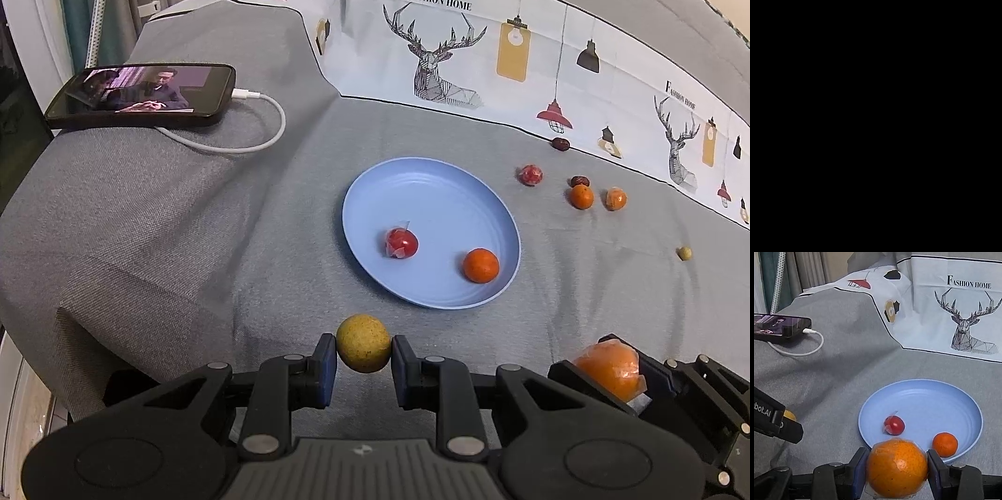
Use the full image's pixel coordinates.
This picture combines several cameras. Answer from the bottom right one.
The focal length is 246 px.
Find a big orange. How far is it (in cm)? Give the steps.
Location: (897, 468)
Edges: (897, 438), (897, 498)
Size in the image = 498 − 438 = 60 px
True size ≈ 3.1 cm
Distance from the camera = focal length × true size ÷ size in the image = 246 × 3.1 ÷ 60 = 12.7 cm
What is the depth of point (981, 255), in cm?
57.7
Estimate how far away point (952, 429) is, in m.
0.383
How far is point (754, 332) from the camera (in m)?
0.349
